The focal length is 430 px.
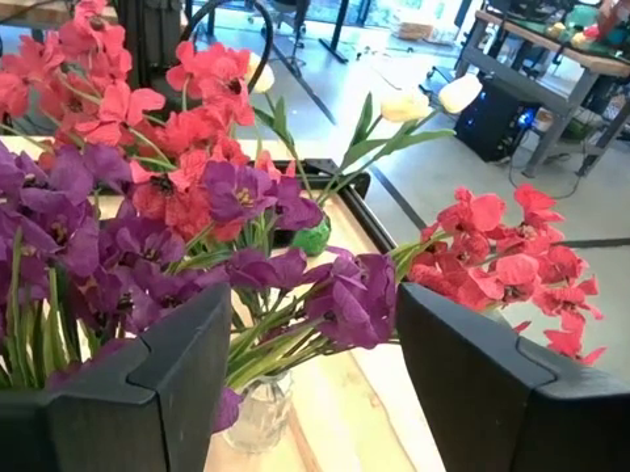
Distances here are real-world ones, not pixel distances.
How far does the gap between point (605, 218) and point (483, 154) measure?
891 millimetres

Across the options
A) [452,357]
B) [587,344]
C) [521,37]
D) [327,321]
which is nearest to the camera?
[452,357]

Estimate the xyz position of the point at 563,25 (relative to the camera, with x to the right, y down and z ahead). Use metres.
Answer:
(1.793, -1.524, 3.179)

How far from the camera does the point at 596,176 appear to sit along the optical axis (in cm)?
350.5

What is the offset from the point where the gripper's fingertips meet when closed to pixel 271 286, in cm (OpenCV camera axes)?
(-2.0, 0.3, 6.2)

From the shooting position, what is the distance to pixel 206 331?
7.9 centimetres

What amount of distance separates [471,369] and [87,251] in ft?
0.319

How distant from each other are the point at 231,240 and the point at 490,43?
4.051m

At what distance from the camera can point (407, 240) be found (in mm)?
2206

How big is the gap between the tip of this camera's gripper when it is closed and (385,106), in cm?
36.5

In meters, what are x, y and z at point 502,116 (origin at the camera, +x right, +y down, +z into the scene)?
(1.332, -0.861, 3.137)

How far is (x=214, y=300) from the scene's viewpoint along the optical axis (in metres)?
0.090

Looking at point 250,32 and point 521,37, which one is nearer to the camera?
point 521,37

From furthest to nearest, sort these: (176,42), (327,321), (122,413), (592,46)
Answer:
(592,46), (176,42), (327,321), (122,413)

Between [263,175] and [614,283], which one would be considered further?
[614,283]

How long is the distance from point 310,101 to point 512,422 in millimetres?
3456

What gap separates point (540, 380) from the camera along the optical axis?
0.063 metres

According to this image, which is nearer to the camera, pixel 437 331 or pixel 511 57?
pixel 437 331

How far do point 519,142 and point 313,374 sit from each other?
323.5 cm

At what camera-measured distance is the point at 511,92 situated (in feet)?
10.183

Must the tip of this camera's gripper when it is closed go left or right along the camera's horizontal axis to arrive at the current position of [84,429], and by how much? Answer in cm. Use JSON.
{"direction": "left", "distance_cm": 2.4}

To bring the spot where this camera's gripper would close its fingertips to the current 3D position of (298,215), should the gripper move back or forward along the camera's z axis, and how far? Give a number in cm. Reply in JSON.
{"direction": "forward", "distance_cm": 7.9}

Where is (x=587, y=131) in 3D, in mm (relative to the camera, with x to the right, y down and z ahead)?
(2018, -777, 3292)

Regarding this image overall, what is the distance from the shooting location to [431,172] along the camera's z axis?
114.58 inches

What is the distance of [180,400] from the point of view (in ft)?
0.214

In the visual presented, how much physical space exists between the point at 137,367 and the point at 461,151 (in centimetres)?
349.2

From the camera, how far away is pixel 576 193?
10.354ft
